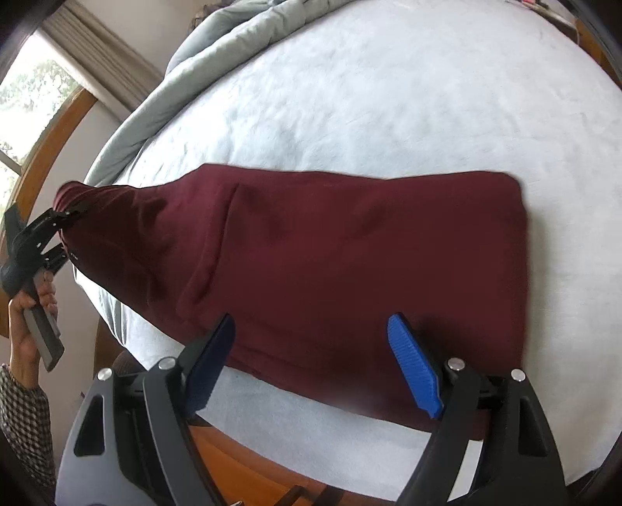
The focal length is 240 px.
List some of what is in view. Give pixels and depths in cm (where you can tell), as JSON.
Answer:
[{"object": "window", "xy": [23, 101]}, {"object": "white bed sheet", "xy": [389, 97], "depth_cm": 25.4}]

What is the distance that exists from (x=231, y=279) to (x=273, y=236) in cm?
5.5

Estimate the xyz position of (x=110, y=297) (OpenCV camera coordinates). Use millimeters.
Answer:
(-395, 79, 344)

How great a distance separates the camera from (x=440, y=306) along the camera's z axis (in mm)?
140

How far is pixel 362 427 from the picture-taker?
0.474ft

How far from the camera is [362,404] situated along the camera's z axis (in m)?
0.147

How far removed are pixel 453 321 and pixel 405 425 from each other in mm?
82

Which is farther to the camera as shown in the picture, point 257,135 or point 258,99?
point 258,99

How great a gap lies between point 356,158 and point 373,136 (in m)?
0.038

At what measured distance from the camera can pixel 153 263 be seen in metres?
0.248

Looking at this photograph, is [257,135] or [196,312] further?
[257,135]

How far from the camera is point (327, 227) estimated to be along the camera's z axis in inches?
7.47

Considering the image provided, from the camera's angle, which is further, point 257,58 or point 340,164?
point 257,58

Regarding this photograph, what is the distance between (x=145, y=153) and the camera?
52.3 centimetres

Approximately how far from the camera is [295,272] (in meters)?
0.184

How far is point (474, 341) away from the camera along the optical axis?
0.123 m

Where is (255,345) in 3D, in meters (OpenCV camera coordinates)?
(-0.045, 0.071, 0.182)

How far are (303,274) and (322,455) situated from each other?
0.152 metres
